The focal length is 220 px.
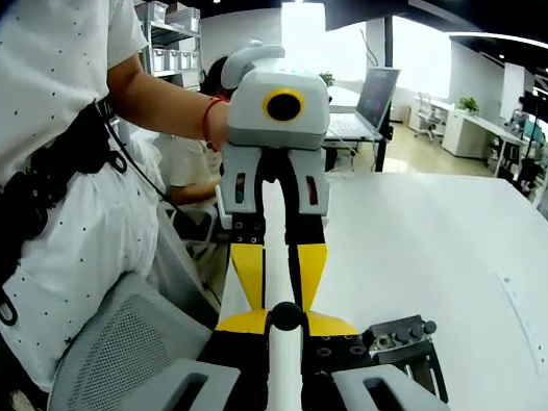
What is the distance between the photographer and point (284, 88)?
0.129 meters

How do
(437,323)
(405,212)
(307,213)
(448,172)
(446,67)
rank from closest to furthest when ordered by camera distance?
(307,213), (437,323), (405,212), (448,172), (446,67)

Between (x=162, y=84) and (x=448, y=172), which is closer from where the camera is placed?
(x=162, y=84)

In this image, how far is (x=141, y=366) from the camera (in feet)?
0.588

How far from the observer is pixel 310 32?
316.3 cm

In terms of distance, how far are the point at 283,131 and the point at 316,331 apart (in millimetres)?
132

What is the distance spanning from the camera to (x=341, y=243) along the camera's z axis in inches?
16.64

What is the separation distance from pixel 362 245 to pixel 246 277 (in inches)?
13.57

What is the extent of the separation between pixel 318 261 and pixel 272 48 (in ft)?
0.546

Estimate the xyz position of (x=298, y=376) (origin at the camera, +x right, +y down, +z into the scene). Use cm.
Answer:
(3.0, 22.3, 22.5)

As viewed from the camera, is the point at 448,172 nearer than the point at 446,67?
Yes

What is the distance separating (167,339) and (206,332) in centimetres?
6.9

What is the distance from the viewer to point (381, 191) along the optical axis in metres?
0.571

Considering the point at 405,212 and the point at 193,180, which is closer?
the point at 405,212

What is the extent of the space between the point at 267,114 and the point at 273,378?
0.299 metres

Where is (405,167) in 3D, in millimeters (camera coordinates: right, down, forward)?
(1614, -474, 2344)

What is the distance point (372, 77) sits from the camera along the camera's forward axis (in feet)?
2.389

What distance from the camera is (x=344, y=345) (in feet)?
0.225

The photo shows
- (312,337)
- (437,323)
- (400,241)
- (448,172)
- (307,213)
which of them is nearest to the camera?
(312,337)

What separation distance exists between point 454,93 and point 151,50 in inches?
217.31

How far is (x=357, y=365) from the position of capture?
56 millimetres

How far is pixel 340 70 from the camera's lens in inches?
139.23

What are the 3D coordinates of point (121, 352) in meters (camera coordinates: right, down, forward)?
(-0.175, 0.166, 0.164)
